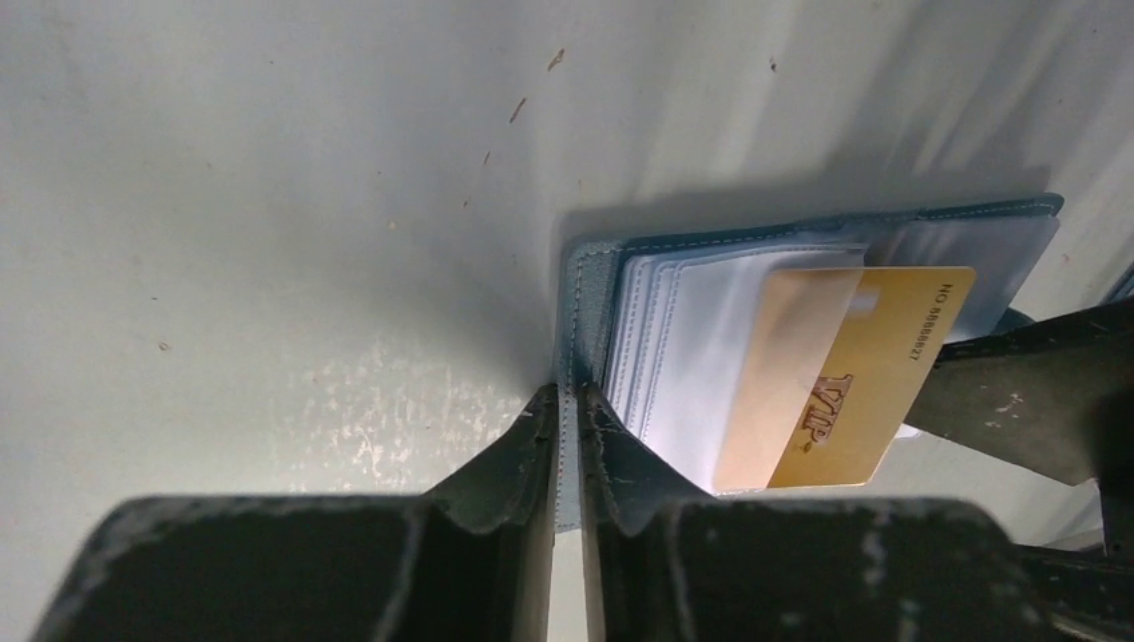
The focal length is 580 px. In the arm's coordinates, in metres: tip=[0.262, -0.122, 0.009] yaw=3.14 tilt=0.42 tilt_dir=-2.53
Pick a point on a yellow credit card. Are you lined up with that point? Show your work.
Yellow credit card: at (907, 301)
Spot straight below the gripper: (560, 387)
Error right in the picture: about 0.086 m
Error up in the picture: about 0.021 m
Picture right, in the arm's axes = (cos(yaw), sin(yaw)) = (cos(3.14), sin(3.14)) = (-1.000, 0.002)
Picture up, in the arm's axes = (-sin(yaw), cos(yaw)) = (-0.002, -1.000)
Move = error right * picture right + error up * picture up = 0.086 * (-1.000, 0.002) + 0.021 * (-0.002, -1.000) = (-0.086, -0.021) m
New position = tip + move = (0.262, -0.122) + (-0.086, -0.021) = (0.176, -0.143) m
Distance to move = sqrt((-0.086)^2 + (-0.021)^2) = 0.089 m
Lined up (within 0.02 m)? 0.089 >= 0.02, so no
